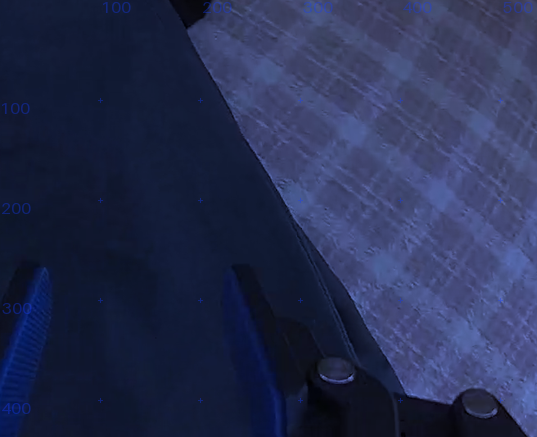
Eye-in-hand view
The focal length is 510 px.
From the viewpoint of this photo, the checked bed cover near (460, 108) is 21.5 centimeters away.
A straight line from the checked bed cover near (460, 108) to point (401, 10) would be 5.4 centimeters long.
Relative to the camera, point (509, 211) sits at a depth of 20.8 centimeters.
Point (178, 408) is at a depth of 18.6 centimeters.
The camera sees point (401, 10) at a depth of 22.2 centimeters.
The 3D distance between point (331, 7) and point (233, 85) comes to 6.2 centimeters.
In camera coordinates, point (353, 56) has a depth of 21.8 centimeters.
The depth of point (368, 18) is 22.1 centimeters.
